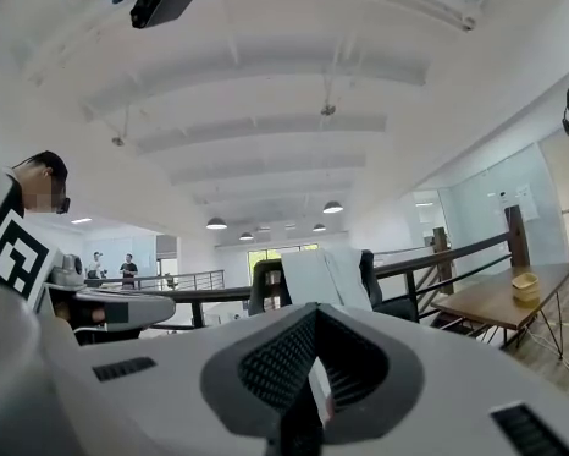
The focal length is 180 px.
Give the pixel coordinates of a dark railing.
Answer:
[436,263]

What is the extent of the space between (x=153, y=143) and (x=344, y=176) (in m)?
5.286

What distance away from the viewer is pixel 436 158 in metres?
2.314

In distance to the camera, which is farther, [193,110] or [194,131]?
[194,131]

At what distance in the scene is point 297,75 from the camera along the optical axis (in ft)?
7.268

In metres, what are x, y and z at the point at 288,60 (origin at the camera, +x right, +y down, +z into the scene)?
(-0.030, -2.264, 1.968)

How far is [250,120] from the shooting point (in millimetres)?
3251

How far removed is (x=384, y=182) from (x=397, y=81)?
2662mm

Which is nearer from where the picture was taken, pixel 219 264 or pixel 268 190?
pixel 268 190

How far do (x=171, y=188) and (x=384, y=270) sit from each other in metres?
6.075

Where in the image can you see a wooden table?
(497, 302)

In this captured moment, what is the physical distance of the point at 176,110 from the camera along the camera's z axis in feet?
9.011

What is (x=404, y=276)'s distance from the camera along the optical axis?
43.50 inches

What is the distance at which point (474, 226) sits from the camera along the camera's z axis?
314.9 cm

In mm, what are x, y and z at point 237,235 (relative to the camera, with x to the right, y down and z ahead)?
(-2038, 322, 8019)

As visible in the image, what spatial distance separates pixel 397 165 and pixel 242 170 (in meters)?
3.899

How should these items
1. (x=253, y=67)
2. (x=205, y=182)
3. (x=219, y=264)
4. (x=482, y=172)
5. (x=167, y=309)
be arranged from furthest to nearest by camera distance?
(x=219, y=264) > (x=205, y=182) > (x=482, y=172) > (x=253, y=67) > (x=167, y=309)

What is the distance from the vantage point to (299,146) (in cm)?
412.3

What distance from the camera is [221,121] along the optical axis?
3.213 m
